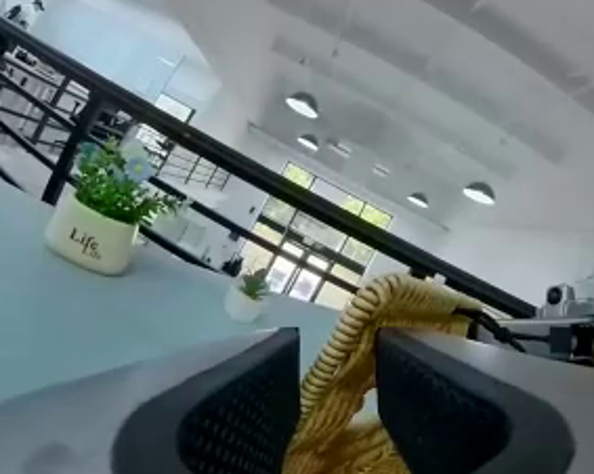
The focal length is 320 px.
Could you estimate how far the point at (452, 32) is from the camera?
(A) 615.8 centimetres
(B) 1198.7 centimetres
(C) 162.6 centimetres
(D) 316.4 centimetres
D

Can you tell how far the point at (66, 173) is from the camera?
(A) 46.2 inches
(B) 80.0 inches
A

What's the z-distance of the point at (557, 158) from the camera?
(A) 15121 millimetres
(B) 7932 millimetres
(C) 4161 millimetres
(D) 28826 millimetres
C

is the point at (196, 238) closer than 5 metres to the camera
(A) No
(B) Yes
A

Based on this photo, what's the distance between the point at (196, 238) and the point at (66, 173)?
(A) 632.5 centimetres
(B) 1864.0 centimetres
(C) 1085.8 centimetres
A

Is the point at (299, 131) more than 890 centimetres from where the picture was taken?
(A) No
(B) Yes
A

